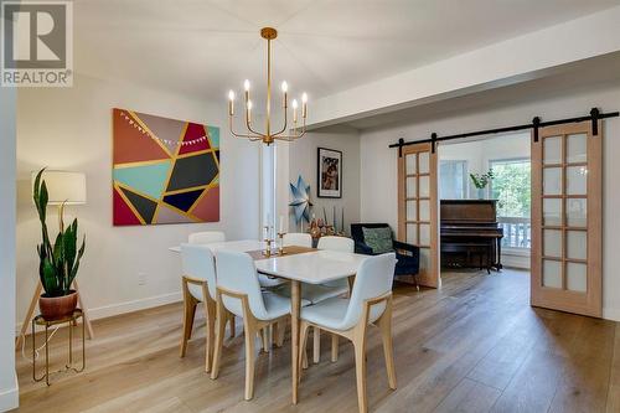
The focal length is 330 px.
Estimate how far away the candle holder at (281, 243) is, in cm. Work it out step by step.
Opposite edges: (281, 232), (281, 255)
True size ≈ 19.2 cm
Apparent size = 255 - 232 = 23 px
Depth = focal length × true size / apparent size = 330 × 19.2 / 23 = 275.5 cm
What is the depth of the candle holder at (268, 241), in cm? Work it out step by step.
Opposite edges: (267, 225), (269, 256)
True size ≈ 25.8 cm
Apparent size = √((269 - 267)² + (256 - 225)²) = 31 px
Depth = focal length × true size / apparent size = 330 × 25.8 / 31 = 274.6 cm
